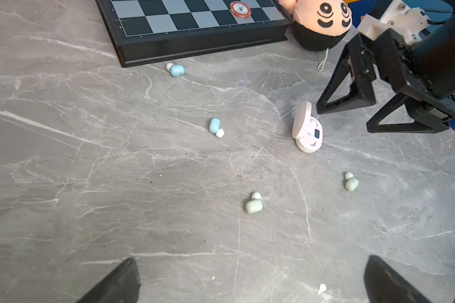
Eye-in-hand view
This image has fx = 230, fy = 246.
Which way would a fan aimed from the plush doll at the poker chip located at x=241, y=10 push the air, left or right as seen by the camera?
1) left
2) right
1) left
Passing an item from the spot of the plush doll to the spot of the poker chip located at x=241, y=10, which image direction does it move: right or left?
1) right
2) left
2) left
